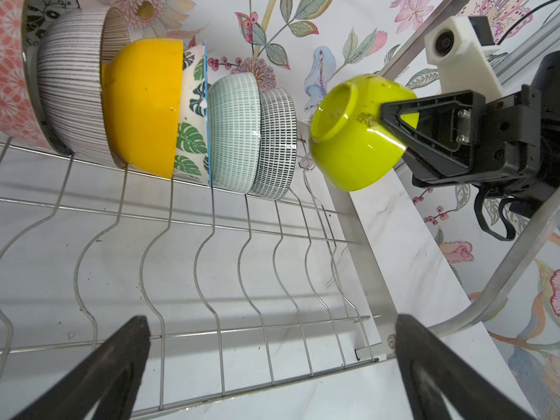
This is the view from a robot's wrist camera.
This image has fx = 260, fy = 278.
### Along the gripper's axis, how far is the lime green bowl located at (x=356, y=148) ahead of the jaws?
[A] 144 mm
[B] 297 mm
A

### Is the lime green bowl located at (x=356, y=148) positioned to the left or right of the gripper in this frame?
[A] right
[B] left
A

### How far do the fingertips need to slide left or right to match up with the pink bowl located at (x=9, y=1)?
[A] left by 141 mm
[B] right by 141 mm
A

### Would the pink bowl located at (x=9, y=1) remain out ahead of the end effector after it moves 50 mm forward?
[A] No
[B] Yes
B

